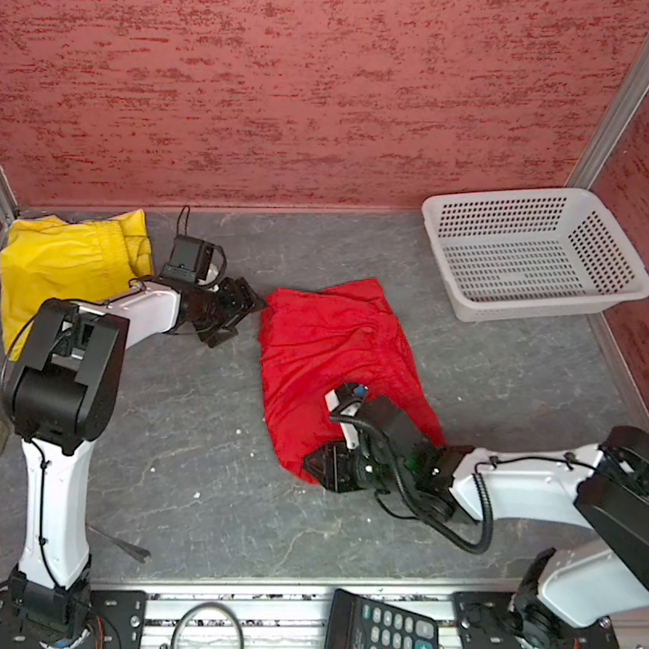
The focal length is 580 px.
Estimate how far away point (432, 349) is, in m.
1.034
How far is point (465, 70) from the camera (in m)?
1.015
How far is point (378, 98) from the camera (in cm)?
105.9
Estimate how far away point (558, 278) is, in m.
1.134
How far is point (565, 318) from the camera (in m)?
1.088
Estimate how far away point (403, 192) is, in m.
1.239
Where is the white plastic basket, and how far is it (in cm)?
(501, 256), 115.9 cm
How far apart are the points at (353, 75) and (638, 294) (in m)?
0.618
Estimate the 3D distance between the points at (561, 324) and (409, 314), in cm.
28.0
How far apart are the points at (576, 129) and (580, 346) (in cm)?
41.7
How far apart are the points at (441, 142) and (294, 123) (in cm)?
29.6
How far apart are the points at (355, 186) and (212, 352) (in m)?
0.473
